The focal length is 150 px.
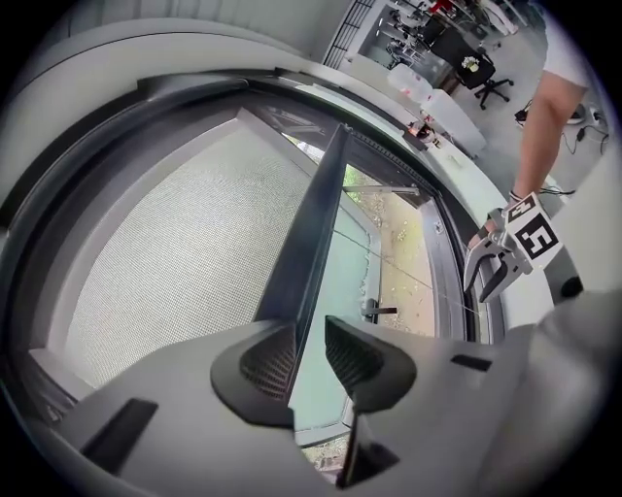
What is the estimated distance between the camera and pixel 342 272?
47.5cm

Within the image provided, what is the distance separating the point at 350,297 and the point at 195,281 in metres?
0.43

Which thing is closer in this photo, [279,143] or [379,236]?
[279,143]

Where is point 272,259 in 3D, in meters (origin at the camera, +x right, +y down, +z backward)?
(-0.088, 0.032, -0.342)

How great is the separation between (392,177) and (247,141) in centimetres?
51.9

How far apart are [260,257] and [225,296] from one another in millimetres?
113

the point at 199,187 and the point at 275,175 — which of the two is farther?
the point at 275,175

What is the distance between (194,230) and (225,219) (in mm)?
71

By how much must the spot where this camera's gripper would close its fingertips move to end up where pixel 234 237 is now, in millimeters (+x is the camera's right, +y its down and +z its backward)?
(-172, -73, -192)

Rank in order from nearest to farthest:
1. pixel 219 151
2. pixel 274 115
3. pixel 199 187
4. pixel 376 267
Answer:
pixel 199 187 → pixel 219 151 → pixel 274 115 → pixel 376 267

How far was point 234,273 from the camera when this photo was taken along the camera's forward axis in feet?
0.92

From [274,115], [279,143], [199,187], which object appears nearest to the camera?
[199,187]

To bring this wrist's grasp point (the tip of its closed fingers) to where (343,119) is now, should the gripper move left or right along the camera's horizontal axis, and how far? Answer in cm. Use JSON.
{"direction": "right", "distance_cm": 9.6}

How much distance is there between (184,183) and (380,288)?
70.0cm

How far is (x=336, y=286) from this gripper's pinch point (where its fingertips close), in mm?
344

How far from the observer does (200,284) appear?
0.23 meters

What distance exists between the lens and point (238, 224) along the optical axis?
315 mm

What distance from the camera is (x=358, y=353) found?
70 mm

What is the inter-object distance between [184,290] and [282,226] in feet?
0.88

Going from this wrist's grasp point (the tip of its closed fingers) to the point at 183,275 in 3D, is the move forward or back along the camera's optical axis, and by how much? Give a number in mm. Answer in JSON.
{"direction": "forward", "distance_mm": 109}

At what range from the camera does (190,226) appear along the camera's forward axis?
0.25m

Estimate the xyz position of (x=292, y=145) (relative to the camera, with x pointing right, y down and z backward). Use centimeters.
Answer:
(-6.2, -36.1, -45.8)

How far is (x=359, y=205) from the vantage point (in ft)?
1.97

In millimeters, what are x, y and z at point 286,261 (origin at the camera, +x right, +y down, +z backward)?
(-21, 13, -127)

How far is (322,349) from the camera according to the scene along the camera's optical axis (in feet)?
1.12

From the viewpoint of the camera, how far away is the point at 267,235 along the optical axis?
1.160 ft
